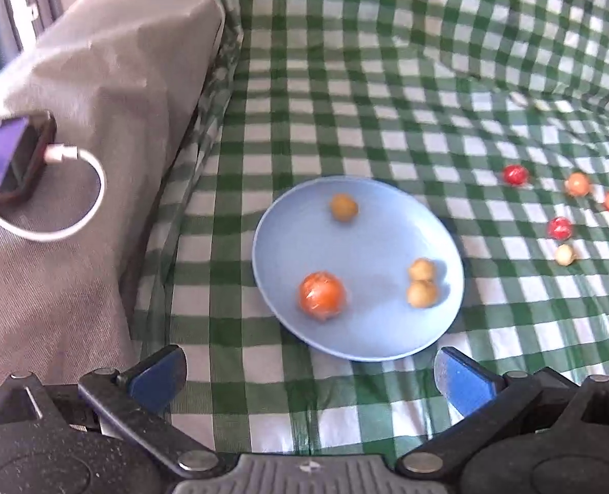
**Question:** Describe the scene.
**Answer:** A light blue plate holding a few small round items, one orange and the others tan, sits on a green and white checked cloth. More small red, orange and pale round items lie on the cloth to the right. On the left, a device with a white cable plugged in rests on grey-brown fabric, and gripper jaws show at the bottom.

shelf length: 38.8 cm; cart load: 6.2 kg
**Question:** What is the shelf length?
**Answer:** 38.8 cm

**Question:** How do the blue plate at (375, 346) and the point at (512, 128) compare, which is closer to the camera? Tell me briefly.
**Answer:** The blue plate at (375, 346).

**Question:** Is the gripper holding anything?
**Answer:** No, the gripper is open and there is nothing between its jaws.

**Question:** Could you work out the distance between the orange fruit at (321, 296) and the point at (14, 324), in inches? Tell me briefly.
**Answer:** My estimate is 8.6in.

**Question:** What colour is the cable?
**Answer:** White

